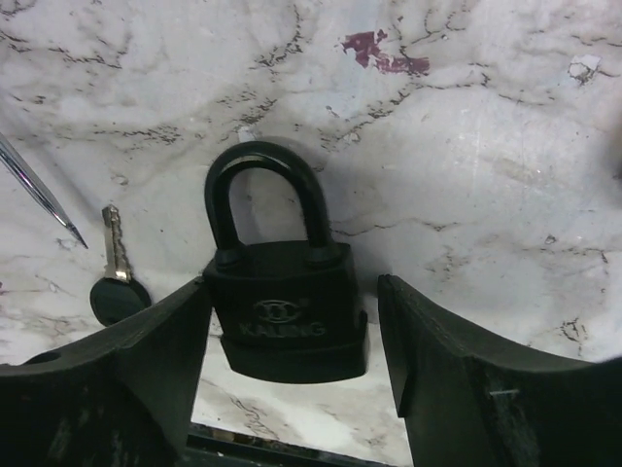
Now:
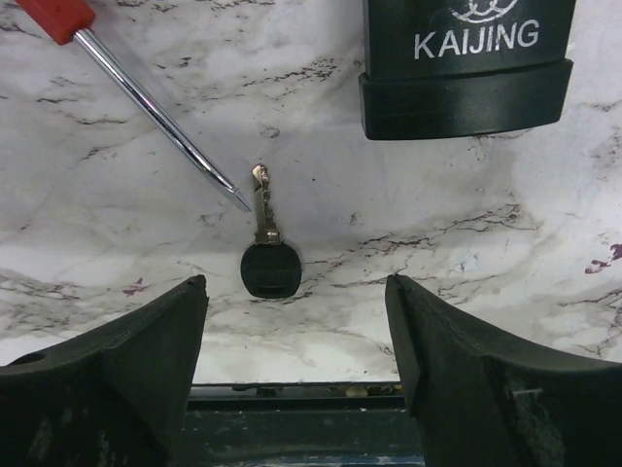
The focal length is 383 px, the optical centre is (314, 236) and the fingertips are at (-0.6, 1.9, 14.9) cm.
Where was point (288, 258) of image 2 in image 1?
[138, 296]
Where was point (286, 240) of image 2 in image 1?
[137, 279]
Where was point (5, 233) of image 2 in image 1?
out of view
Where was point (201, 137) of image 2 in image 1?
[57, 169]
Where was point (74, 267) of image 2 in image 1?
out of view
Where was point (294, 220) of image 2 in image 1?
[144, 263]
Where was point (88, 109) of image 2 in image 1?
out of view
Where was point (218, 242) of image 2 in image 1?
[74, 266]
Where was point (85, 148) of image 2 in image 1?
out of view
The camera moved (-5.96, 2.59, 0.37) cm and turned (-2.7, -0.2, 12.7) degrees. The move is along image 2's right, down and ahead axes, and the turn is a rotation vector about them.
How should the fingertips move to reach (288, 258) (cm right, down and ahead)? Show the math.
In image 1: (138, 296)
Lens distortion: small
Without the rotation = (138, 296) rotated by (2.7, 0.2, -12.7) degrees = (156, 314)
Shift in x = 156 − 288 = -132 px
Pixels from centre = 156 − 314 = -158 px
Depth = (focal length × move right − pixels from centre × move ahead) / shift = (383 × (-5.96) − (-158) × 0.37) / (-132) = (-2282.68 − (-58.46)) / (-132) = -2224.22 / (-132) = 16.9 cm
Right of the camera = (x − centre x) × depth / focal length = (288 − 314) × 16.9 / 383 = -1.1 cm
Down from the camera = (y − centre y) × depth / focal length = (258 − 236) × 16.9 / 383 = 1.0 cm
From the fingertips = (right, down, depth) − fingertips = (-1.1, 1.0, 16.9) − (-0.6, 1.9, 14.9) = (-0.5, -0.9, 2.0) cm
Is that point where the fingertips would close? no
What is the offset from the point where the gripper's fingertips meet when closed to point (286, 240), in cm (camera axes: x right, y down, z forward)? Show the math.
In image 1: (137, 279)
Lens distortion: small
Without the rotation = (137, 279) rotated by (2.7, 0.2, -12.7) degrees = (151, 298)
Shift in x = 151 − 286 = -135 px
Pixels from centre = 151 − 314 = -163 px
Depth = (focal length × move right − pixels from centre × move ahead) / shift = (383 × (-5.96) − (-163) × 0.37) / (-135) = (-2282.68 − (-60.31)) / (-135) = -2222.37 / (-135) = 16.5 cm
Right of the camera = (x − centre x) × depth / focal length = (286 − 314) × 16.5 / 383 = -1.2 cm
Down from the camera = (y − centre y) × depth / focal length = (240 − 236) × 16.5 / 383 = 0.2 cm
From the fingertips = (right, down, depth) − fingertips = (-1.2, 0.2, 16.5) − (-0.6, 1.9, 14.9) = (-0.6, -1.7, 1.6) cm
Is that point where the fingertips would close? no
